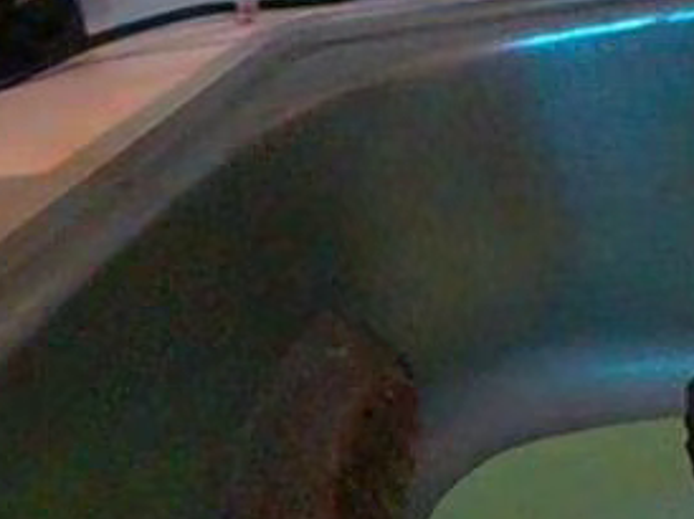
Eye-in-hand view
[request] Let me know how far beyond the point at x=500, y=267 the point at x=345, y=3 sits along the viewing direction. I need it in millimetres.
[reply] 87 mm
[request] Which is closest to the camera between the point at x=652, y=140 and the point at x=300, y=413?
[reply] The point at x=300, y=413
[request] Which of the point at x=67, y=226 and the point at x=431, y=502 is at the greater distance from the camera?
[reply] The point at x=431, y=502
[request] distance camera the point at x=31, y=208
I need it in millimetres.
[reply] 344 mm
[request] Judging from the image, how far is the point at x=31, y=208 from the point at x=67, y=226? I need it in millimetres.
[reply] 31 mm
[request] How far is the point at x=500, y=267 to the point at x=300, y=413? I need it in millimetres.
[reply] 332 mm
